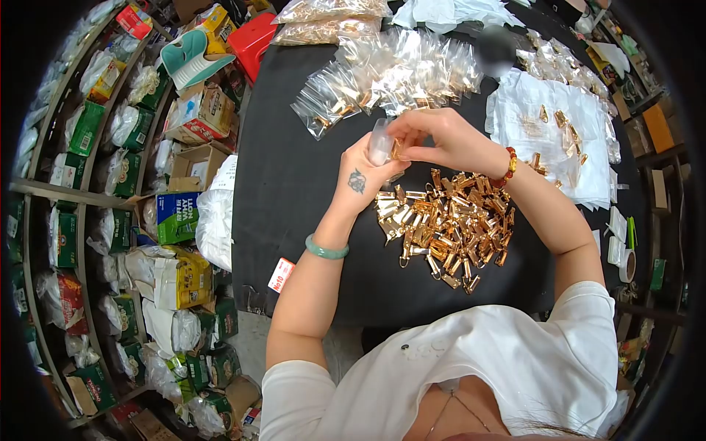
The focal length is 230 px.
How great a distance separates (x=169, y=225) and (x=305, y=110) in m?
0.81

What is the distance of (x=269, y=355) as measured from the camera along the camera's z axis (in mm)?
251

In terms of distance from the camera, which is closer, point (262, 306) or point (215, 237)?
point (262, 306)

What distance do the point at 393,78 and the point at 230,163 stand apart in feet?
1.22

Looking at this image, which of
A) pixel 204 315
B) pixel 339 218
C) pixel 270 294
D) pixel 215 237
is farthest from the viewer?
pixel 204 315

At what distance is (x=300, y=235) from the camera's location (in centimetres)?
35.1

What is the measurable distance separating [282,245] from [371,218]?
14.6cm

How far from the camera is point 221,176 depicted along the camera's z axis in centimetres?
41.4

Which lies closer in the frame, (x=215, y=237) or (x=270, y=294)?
(x=270, y=294)

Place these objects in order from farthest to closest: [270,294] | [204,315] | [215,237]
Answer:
[204,315], [215,237], [270,294]

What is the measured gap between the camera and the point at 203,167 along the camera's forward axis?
1.09 meters

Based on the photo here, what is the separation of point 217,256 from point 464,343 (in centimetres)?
45.8

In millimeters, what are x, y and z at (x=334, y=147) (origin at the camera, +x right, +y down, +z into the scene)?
(-31, -138, 359)

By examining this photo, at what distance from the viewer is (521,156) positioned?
0.999 feet

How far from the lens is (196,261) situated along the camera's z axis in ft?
2.73

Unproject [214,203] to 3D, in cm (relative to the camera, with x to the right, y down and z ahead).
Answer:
(-26.9, -5.2, 38.1)

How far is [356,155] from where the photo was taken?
0.27 meters

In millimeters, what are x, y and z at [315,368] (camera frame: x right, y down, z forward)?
(-43, 161, 227)

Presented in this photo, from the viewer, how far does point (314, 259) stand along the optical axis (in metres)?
0.29

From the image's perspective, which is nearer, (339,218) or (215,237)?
(339,218)

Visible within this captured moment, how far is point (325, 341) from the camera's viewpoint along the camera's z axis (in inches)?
41.64

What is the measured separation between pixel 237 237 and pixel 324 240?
0.576 feet

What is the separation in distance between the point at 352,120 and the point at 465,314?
344 mm
